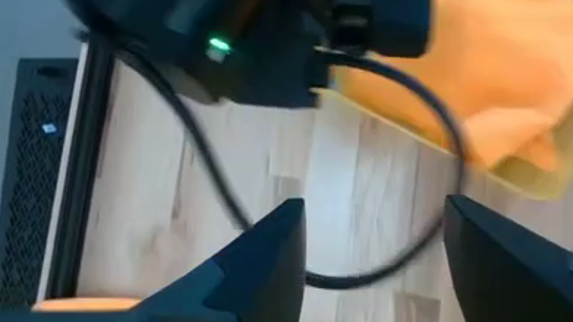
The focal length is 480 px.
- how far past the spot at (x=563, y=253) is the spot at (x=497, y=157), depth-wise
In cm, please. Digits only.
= 28.7
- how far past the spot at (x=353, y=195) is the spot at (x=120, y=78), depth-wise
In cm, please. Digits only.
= 8.7
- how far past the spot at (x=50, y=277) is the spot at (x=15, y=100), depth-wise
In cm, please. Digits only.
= 39.6
